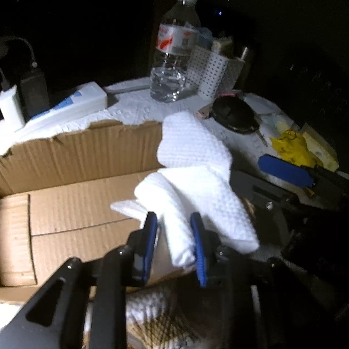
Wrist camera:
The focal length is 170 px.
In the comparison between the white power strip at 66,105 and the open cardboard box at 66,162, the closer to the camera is the open cardboard box.
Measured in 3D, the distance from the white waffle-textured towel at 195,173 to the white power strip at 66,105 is 0.226 m.
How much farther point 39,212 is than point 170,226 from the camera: 0.029 m.
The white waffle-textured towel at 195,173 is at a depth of 0.147 m.
